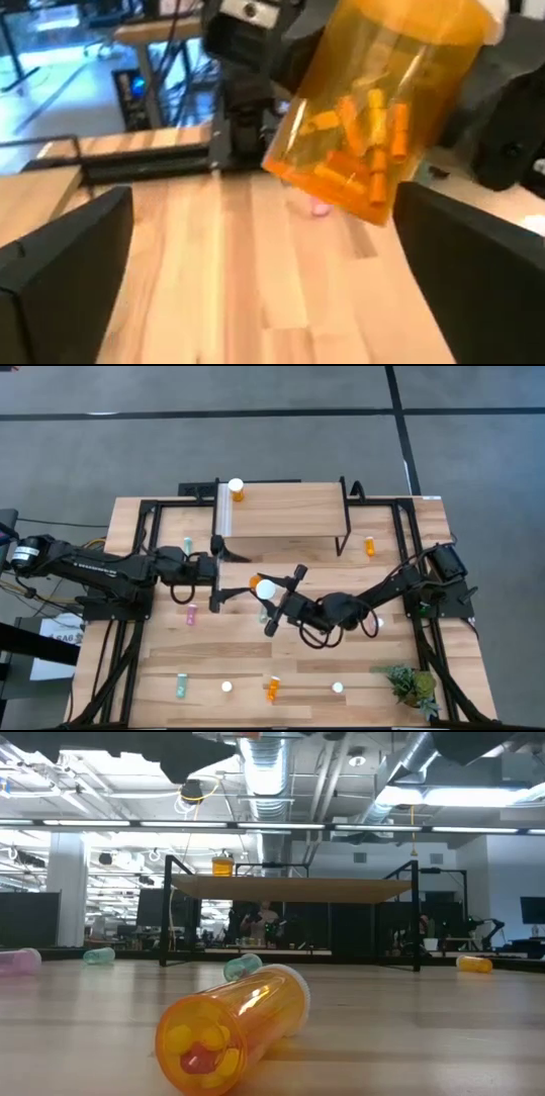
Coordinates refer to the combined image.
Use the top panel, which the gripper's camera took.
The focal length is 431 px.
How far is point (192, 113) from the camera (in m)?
2.680
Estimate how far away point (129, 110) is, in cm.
263.5
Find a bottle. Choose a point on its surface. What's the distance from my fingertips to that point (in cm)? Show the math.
Where the fingertips would meet: at (262, 204), depth ≈ 11.0 cm
Bottle: at (383, 100), depth ≈ 10.6 cm
Ahead = object depth − fingertip depth = 10.6 − 11.0 = -0.4 cm
Right of the fingertips ≈ 3.0 cm
Down from the fingertips ≈ -2.6 cm
Total distance = √(ahead² + right² + down²) = √((-0.4)² + 3.0² + (-2.6)²) = 4.0 cm
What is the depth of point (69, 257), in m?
0.073
